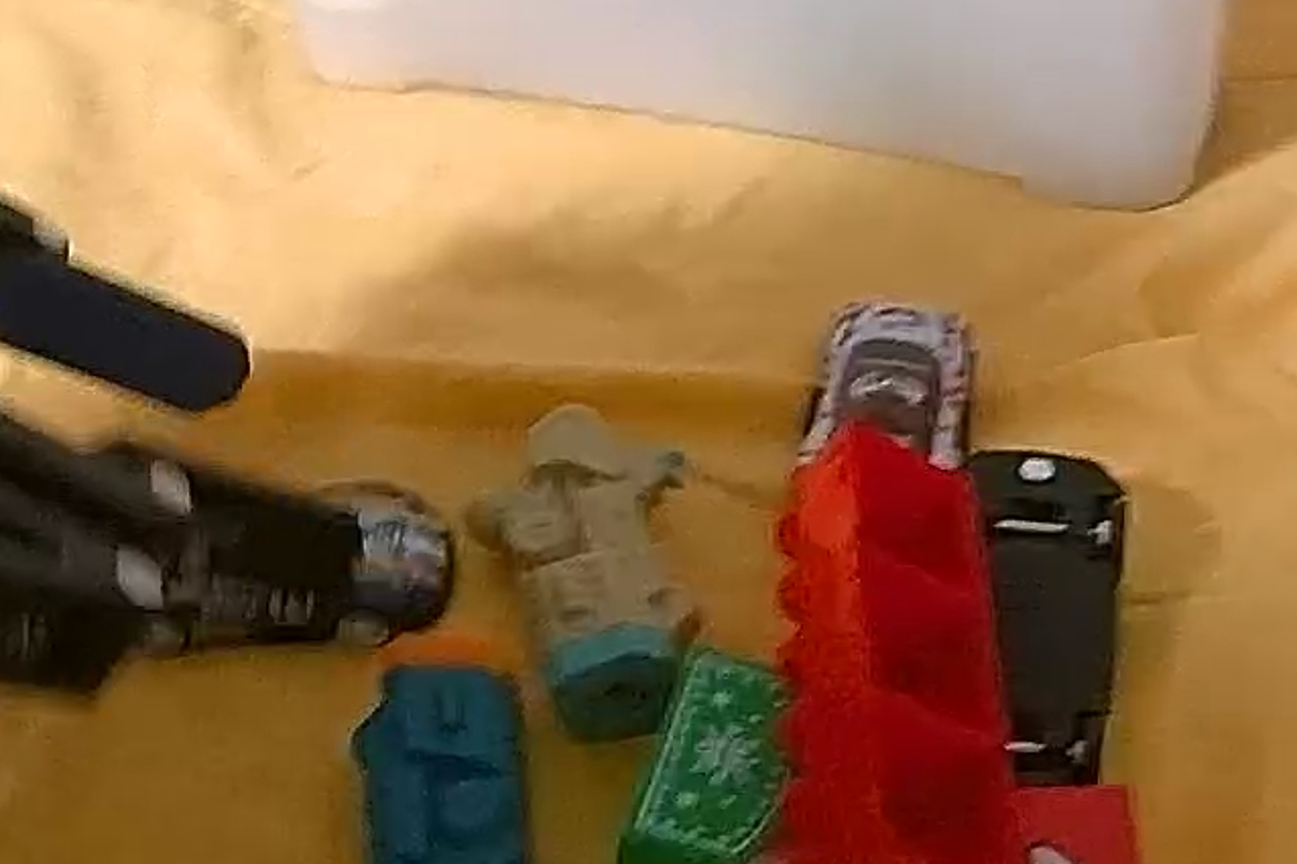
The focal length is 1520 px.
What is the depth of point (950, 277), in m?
0.30
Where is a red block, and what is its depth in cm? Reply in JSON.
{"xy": [889, 712], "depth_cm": 19.3}
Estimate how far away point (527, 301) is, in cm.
31.0
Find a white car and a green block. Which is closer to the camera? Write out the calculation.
White car: at (889, 377), depth ≈ 26.3 cm
Green block: at (698, 789), depth ≈ 20.4 cm
Compare the depths: 20.4 < 26.3
Closer to the camera: green block
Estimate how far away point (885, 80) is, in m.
0.32
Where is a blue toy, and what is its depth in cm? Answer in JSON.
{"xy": [444, 812], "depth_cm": 20.9}
